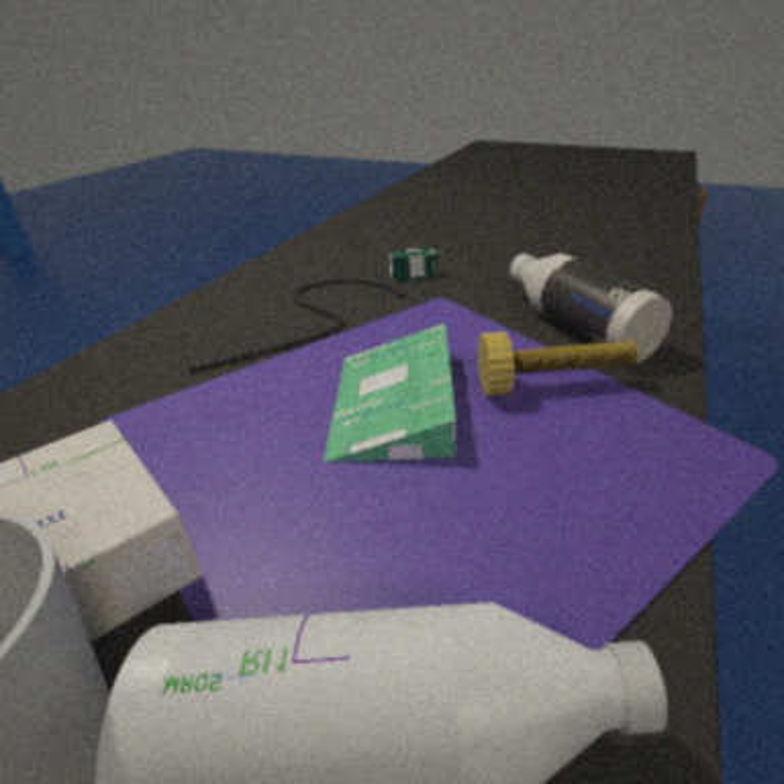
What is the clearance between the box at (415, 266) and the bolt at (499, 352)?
21.6 centimeters
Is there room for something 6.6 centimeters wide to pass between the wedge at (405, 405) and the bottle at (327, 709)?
yep
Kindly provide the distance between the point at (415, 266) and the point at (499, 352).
25.6 centimeters
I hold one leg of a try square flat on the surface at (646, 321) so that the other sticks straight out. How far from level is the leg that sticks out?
0°
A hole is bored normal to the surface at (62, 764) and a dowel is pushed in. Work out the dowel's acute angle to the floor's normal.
83°
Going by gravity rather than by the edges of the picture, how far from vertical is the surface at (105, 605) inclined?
0°
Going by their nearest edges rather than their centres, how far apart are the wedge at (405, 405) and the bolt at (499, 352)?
2.5 centimeters
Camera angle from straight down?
56°
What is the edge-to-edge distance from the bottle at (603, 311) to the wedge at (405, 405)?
10.8 centimeters
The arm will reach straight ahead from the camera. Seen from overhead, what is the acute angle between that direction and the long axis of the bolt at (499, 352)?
89°
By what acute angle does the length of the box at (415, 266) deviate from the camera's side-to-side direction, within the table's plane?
9°
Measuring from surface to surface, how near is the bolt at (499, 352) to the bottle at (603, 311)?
0.5 centimeters
